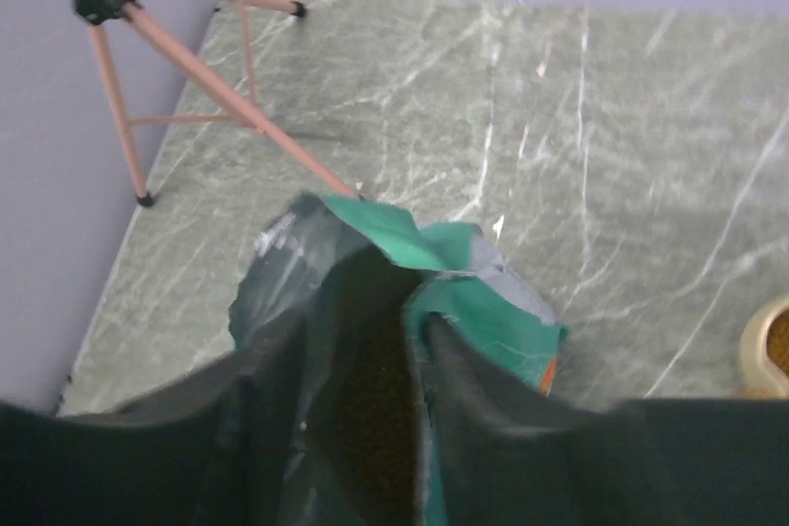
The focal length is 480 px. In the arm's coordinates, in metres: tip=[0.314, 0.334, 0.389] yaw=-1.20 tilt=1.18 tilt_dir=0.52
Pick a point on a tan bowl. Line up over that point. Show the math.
Tan bowl: pixel (765, 378)
Spot straight below the gripper: (367, 322)
Offset right in the picture ~ 0.213 m
Offset up in the picture ~ -0.007 m
Picture right, in the arm's axes = (cos(yaw), sin(yaw)) = (cos(-1.20), sin(-1.20)) = (0.362, -0.932)
Picture up, in the arm's axes = (-sin(yaw), cos(yaw)) = (0.932, 0.362)
Move = offset right * picture right + offset up * picture up = 0.213 * (0.362, -0.932) + (-0.007) * (0.932, 0.362) = (0.071, -0.201) m
New position = tip + move = (0.314, 0.334) + (0.071, -0.201) = (0.385, 0.133) m
Length of the move = sqrt(0.071**2 + (-0.201)**2) = 0.213 m
Lined up to begin with (within 0.02 m)? 0.213 >= 0.02, so no
